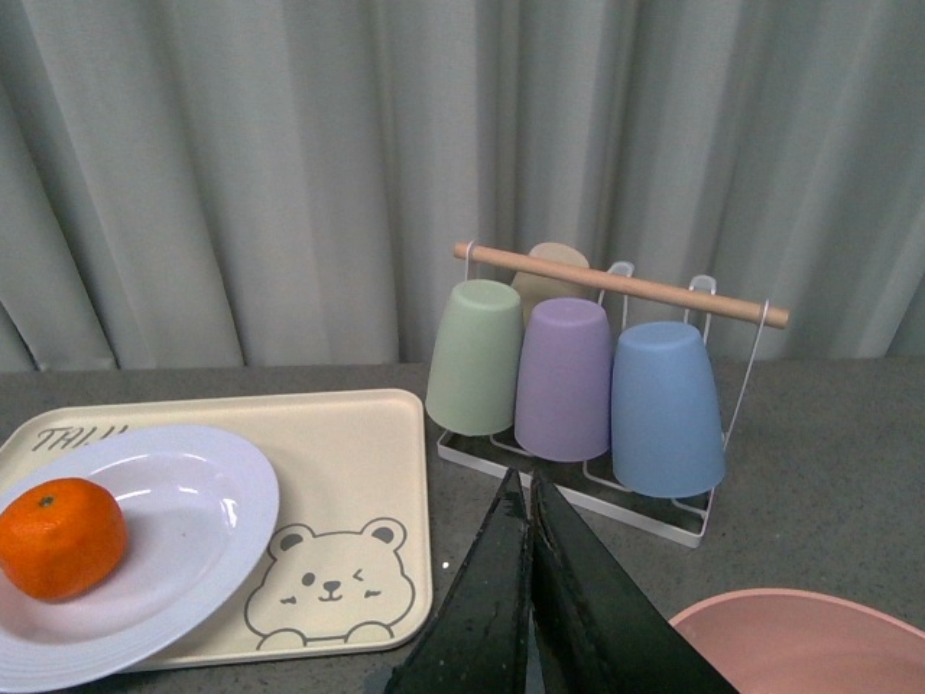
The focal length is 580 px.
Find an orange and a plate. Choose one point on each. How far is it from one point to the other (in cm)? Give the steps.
Orange: at (62, 531), depth: about 36.8 cm
Plate: at (194, 487), depth: about 48.1 cm
Offset in the image plane: about 3.2 cm
Depth offset = 48.1 - 36.8 = 11.3 cm
Distance = sqrt(offset in the image plane^2 + depth offset^2) = sqrt(3.2^2 + 11.3^2) = 11.7 cm
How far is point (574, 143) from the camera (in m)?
0.55
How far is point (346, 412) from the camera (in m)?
0.57
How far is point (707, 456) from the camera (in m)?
0.38
